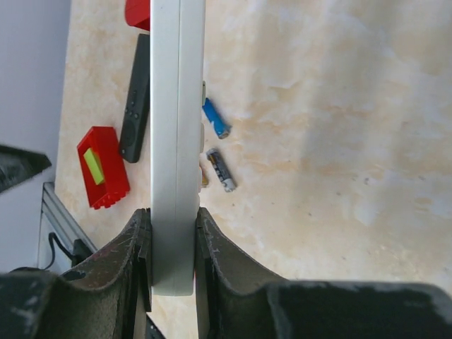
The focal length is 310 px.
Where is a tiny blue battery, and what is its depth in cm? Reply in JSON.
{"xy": [217, 118], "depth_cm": 27.4}
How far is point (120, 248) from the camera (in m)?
0.09
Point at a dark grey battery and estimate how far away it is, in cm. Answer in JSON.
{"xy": [221, 169], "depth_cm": 27.4}
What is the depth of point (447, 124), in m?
0.16
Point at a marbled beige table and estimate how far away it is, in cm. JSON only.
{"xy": [342, 140], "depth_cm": 20.1}
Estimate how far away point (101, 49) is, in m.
0.45
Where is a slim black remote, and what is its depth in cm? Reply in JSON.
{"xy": [134, 106], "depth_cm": 36.7}
